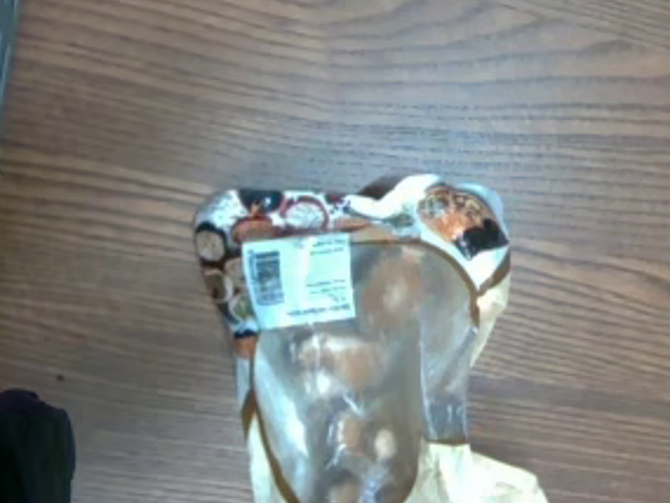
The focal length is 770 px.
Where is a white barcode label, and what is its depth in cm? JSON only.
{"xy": [297, 269], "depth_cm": 34.1}
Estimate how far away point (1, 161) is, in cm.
34.1
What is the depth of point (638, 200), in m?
0.420
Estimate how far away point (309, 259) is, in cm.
34.0
